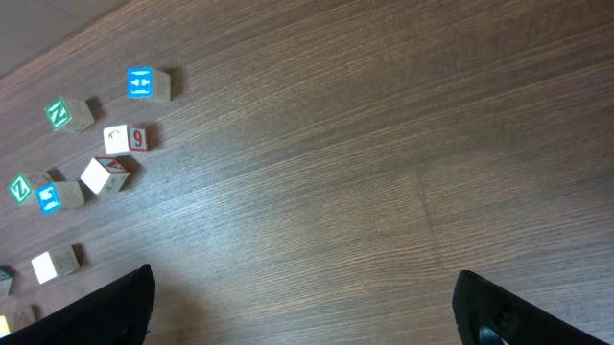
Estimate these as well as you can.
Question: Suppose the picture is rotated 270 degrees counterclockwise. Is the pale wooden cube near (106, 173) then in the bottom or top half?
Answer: top

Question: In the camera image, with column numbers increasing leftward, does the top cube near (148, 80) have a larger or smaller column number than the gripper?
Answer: larger

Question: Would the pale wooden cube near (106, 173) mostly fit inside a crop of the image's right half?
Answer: no

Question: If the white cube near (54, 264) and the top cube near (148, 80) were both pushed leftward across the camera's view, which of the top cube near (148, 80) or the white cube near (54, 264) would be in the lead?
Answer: the white cube

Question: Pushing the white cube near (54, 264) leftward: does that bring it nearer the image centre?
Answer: no

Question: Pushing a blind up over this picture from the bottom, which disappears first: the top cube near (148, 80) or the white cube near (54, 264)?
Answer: the white cube

